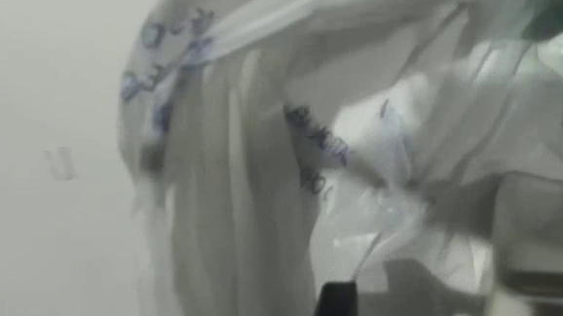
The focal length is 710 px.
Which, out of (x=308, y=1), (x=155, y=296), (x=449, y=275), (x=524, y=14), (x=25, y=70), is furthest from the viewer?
(x=25, y=70)

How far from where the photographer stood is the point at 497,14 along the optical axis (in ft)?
0.558

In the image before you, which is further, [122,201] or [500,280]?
[122,201]

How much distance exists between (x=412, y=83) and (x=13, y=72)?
11.5 centimetres

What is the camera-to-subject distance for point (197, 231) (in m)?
0.148

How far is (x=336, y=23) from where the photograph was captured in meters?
0.177

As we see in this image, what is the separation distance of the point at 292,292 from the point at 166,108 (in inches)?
3.31

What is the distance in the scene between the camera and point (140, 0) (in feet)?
0.675

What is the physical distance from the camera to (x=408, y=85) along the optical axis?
0.182m

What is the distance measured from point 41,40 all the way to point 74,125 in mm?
25

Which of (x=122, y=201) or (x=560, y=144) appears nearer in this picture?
(x=560, y=144)

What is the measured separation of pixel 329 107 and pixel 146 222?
0.216 feet

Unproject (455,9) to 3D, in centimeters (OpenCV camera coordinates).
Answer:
(4.2, -3.6, 17.2)

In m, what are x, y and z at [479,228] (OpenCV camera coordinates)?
(0.053, 0.019, 0.185)

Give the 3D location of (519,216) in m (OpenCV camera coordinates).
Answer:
(0.054, 0.013, 0.156)

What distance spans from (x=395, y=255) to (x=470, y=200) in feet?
0.084

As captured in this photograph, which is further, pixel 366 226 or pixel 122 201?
pixel 122 201

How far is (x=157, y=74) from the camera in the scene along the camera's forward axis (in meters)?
0.129

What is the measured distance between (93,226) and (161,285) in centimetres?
9.6

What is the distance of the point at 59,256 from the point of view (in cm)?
23.9

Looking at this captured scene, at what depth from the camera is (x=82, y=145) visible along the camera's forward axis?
0.736ft

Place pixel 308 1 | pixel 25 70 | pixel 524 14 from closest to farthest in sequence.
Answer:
pixel 308 1 < pixel 524 14 < pixel 25 70

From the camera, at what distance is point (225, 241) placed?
17.0 centimetres
